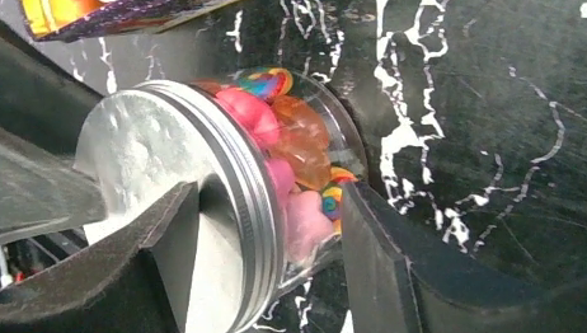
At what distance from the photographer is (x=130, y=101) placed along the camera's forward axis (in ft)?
0.534

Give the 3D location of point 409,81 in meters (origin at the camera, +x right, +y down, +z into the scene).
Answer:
(0.037, -0.027, 0.174)

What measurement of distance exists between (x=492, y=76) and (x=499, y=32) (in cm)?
1.3

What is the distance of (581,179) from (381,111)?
0.063m

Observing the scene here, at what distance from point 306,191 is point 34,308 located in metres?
0.102

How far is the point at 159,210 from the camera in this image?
0.398 ft

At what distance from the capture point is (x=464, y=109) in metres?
0.165

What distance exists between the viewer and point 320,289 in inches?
8.75

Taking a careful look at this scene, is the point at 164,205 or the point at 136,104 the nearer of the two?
the point at 164,205

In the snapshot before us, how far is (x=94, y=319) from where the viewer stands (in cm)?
6.8

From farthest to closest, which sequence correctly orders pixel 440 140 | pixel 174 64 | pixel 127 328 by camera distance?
pixel 174 64 > pixel 440 140 > pixel 127 328

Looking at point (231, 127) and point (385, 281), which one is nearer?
point (385, 281)

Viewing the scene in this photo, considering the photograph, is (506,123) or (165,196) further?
(506,123)

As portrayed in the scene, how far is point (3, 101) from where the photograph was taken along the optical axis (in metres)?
0.216

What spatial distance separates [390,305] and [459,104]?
0.092 metres

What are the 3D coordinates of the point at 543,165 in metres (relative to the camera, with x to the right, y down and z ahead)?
(0.069, 0.000, 0.155)

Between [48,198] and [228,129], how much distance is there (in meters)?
0.065

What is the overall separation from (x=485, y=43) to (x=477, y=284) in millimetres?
97

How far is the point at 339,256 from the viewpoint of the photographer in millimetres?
186

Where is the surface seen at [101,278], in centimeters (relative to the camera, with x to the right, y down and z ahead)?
(-2.9, 1.7, 8.3)

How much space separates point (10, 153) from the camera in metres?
0.163

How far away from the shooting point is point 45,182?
168 mm

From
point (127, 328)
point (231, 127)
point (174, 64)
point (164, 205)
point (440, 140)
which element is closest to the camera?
point (127, 328)
